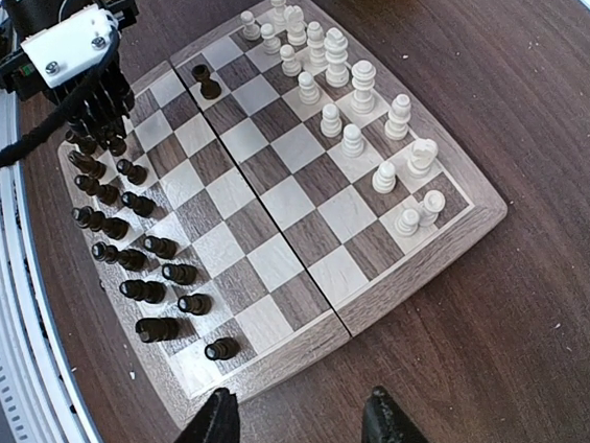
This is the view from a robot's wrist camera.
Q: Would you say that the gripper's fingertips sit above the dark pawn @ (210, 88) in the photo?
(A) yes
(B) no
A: (B) no
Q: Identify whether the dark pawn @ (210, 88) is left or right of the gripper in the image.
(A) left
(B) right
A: (A) left
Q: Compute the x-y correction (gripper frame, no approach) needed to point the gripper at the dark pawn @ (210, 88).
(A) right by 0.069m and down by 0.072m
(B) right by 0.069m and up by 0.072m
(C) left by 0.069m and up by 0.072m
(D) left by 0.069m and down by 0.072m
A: (C) left by 0.069m and up by 0.072m
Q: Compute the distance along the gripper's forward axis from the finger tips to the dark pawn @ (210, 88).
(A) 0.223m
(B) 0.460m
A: (A) 0.223m
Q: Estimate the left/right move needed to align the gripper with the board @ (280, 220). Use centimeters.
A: left by 1.1cm
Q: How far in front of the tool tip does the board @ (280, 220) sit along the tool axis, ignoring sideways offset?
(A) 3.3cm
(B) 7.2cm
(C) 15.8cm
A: (C) 15.8cm
